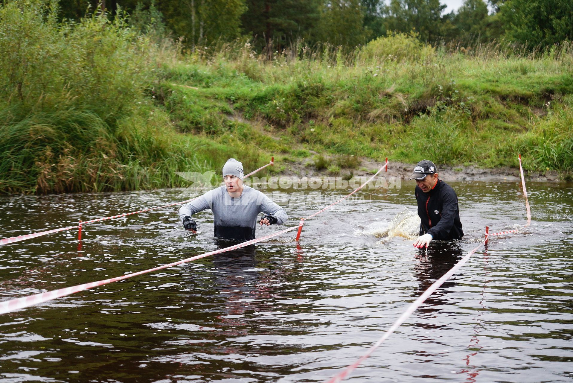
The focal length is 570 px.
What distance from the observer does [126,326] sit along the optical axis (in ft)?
16.1

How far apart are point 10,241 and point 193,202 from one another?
2.35m

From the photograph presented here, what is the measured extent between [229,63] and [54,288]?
18.2m

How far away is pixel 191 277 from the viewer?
6672mm

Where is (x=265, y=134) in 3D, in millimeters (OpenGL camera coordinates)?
(-729, 1943, -19469)

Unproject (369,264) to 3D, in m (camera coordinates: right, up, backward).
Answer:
(1.08, -0.94, -7.38)

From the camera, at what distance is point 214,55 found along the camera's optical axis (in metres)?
26.0

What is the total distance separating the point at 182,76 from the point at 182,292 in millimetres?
16732

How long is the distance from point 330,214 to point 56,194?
21.7 ft

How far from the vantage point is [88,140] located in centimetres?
1379

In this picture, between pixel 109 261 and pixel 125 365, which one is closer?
pixel 125 365

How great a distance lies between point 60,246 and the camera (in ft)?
27.0

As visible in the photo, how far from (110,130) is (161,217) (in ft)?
15.2

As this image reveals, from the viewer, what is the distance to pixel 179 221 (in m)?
10.3

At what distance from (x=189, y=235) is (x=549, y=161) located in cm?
1158

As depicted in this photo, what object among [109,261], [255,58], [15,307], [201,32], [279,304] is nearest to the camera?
[15,307]

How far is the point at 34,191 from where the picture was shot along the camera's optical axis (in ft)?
42.6

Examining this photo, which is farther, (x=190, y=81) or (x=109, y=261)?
(x=190, y=81)

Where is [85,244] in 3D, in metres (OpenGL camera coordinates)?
(-2.95, -0.77, -8.38)

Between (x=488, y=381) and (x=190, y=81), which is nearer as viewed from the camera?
(x=488, y=381)

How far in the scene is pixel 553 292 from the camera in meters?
5.94

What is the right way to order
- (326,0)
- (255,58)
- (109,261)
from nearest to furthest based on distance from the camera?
1. (109,261)
2. (255,58)
3. (326,0)

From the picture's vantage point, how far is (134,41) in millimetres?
21125
